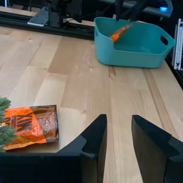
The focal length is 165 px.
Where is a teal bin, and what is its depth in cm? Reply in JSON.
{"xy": [131, 43], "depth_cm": 52.4}
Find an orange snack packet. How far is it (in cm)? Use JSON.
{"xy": [31, 126], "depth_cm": 23.5}
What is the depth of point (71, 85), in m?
0.346
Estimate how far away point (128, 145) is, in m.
0.262
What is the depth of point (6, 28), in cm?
49.2
